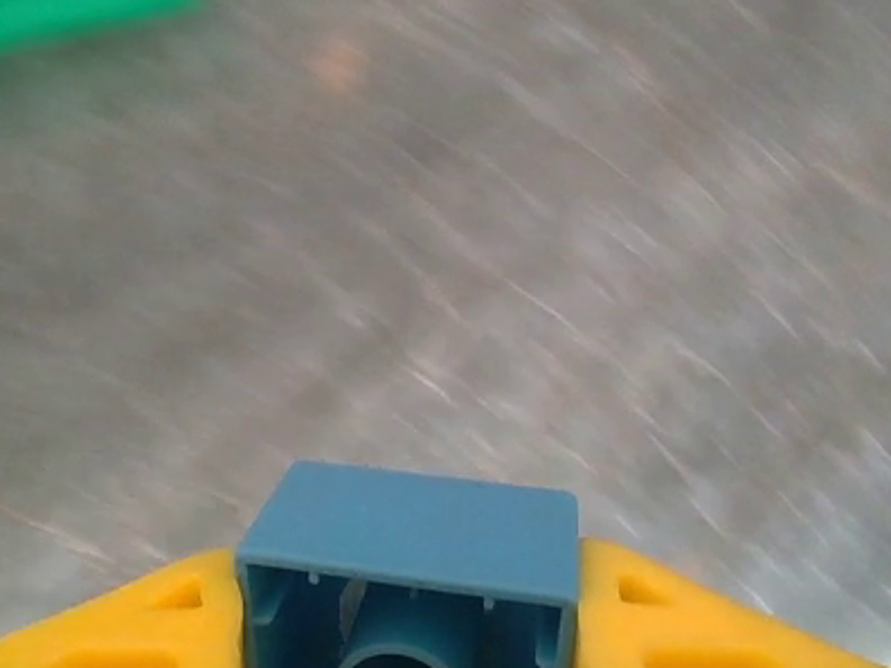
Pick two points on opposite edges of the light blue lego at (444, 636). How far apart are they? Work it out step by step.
Real size ≈ 2.8 cm
Edge pixels: (246, 636), (572, 636)
Apparent size = 572 − 246 = 326 px
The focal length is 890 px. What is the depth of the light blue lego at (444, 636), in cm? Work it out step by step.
Depth = focal length × real size ÷ apparent size = 890 × 2.8 ÷ 326 = 7.6 cm
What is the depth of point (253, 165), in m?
0.249
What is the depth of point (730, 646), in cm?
7.0
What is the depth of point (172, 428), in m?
0.234
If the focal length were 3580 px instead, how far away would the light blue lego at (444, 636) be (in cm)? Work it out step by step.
Depth = focal length × real size ÷ apparent size = 3580 × 2.8 ÷ 326 = 30.7 cm
